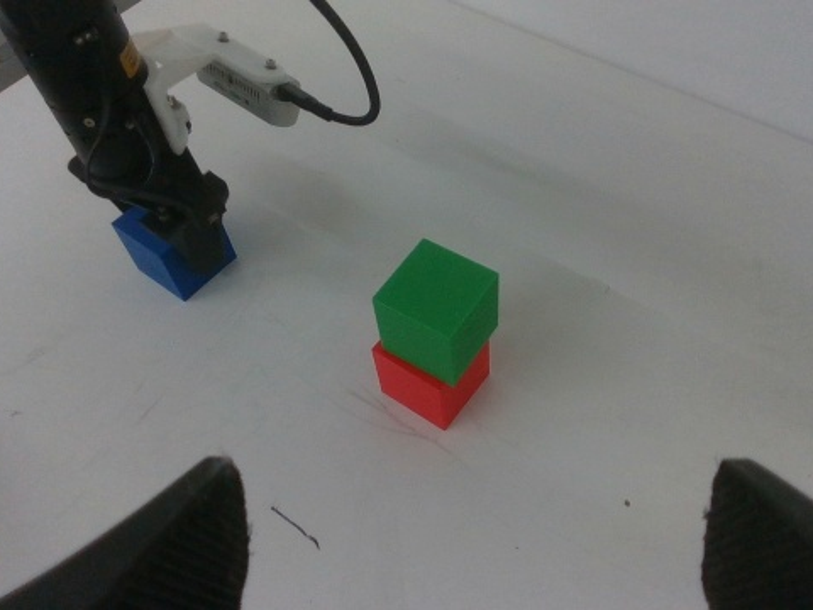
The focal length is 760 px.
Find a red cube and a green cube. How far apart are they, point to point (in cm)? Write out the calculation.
Red cube: pixel (429, 382), depth ≈ 44.4 cm
Green cube: pixel (436, 304), depth ≈ 40.5 cm
Gap across the image ≈ 4.5 cm
Depth gap = 44.4 - 40.5 = 3.9 cm
Distance = √(gap across the image² + depth gap²) = √(4.5² + 3.9²) = 6.0 cm
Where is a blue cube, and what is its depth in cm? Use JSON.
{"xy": [165, 256], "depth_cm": 51.1}
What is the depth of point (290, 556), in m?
0.437
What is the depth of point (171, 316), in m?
0.537
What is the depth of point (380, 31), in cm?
69.6
